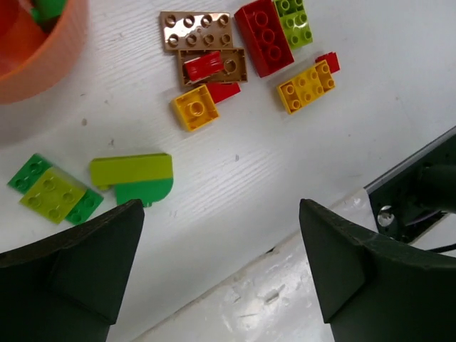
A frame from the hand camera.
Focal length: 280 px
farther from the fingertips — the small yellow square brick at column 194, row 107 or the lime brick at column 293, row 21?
The lime brick

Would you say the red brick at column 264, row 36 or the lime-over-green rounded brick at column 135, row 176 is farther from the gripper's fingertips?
The red brick

